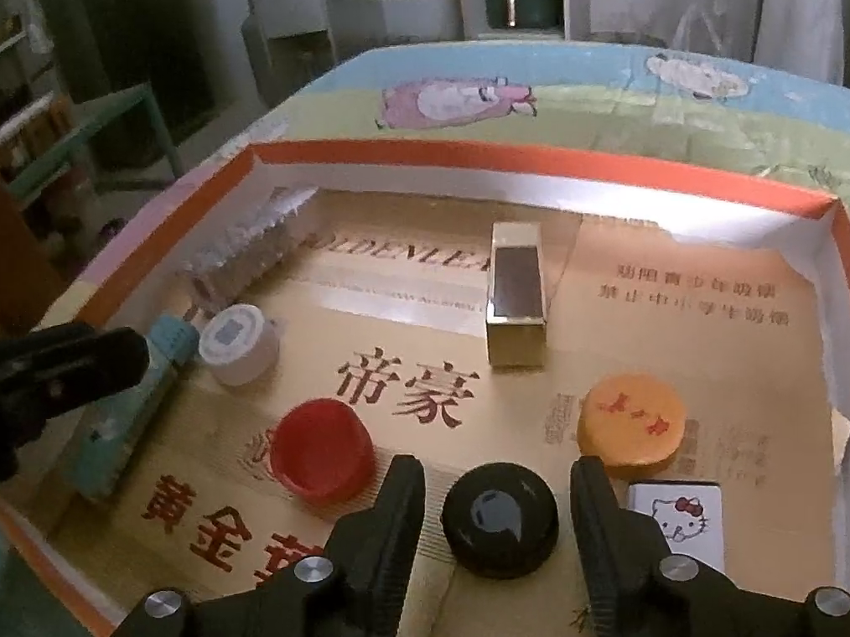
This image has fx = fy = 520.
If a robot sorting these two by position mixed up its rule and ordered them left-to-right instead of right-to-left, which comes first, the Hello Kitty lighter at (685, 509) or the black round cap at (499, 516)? the black round cap
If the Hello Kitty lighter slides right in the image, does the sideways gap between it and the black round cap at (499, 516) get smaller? no
